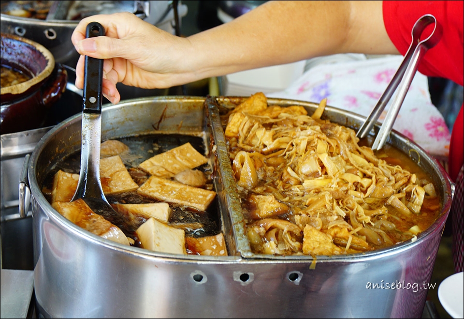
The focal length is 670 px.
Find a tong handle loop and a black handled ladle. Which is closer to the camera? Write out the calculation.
Tong handle loop: pixel (401, 80), depth ≈ 96.6 cm
Black handled ladle: pixel (93, 137), depth ≈ 85.3 cm
Depths: 85.3 < 96.6
Closer to the camera: black handled ladle
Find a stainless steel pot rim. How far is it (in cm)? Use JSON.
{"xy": [231, 258], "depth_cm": 71.4}
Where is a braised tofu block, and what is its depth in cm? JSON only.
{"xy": [176, 192], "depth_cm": 89.1}
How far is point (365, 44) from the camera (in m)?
1.195
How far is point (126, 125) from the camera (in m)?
1.032
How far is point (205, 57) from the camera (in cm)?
100.9
